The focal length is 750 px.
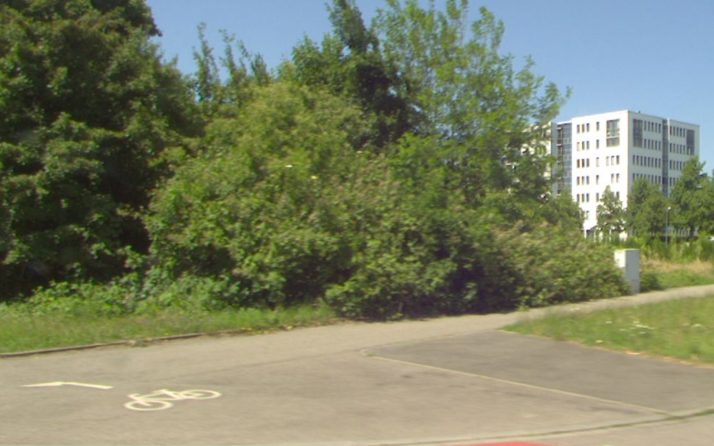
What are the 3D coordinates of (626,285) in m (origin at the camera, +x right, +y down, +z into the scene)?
(7.17, 1.61, 19.25)

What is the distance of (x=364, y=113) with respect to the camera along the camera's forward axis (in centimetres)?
2136

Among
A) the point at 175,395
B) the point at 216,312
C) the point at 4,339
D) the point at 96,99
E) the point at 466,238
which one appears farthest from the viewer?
the point at 96,99

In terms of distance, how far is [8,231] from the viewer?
17.7m

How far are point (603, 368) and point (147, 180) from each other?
13.1m

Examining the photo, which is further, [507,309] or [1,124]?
[1,124]

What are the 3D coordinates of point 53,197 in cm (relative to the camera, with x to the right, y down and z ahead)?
(-628, -49, 1742)

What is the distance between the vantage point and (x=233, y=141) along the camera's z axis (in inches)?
738

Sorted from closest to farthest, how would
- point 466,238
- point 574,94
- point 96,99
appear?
1. point 466,238
2. point 96,99
3. point 574,94

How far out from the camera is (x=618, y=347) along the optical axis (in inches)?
412

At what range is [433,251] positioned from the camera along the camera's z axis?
15264 mm

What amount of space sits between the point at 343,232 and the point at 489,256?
3.14 m

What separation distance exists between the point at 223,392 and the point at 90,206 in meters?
10.3

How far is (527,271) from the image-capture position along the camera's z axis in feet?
54.7

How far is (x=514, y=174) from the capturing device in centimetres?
2004

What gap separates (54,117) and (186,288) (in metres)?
5.55

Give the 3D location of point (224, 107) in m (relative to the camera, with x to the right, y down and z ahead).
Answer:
(-3.03, -2.60, 18.85)

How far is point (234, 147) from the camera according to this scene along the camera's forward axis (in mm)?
18721

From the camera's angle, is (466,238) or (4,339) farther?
(466,238)

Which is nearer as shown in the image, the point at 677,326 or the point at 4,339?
the point at 4,339

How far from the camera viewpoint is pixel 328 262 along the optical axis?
47.8 ft

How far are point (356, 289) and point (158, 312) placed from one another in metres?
3.74

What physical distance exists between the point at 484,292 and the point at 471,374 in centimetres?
680
